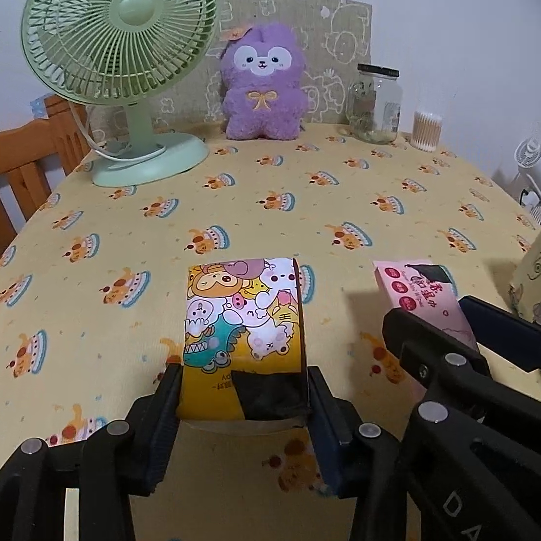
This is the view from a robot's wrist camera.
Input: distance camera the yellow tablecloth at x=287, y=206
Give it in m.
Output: Roughly 0.276 metres
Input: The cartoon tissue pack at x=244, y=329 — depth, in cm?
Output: Roughly 11.5 centimetres
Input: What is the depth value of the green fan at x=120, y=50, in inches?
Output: Roughly 7.8 inches
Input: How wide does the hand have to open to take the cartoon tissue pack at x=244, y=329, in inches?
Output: Roughly 1.8 inches
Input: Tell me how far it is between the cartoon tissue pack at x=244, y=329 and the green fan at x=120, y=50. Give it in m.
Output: Roughly 0.283 metres
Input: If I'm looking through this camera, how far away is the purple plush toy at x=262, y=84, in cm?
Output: Roughly 37.6 centimetres
